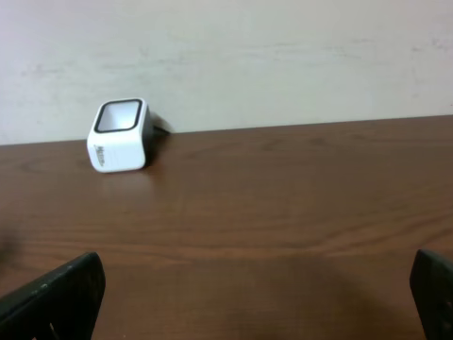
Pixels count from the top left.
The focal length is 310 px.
distance from fingertips to the boxy white scanner: 448 mm
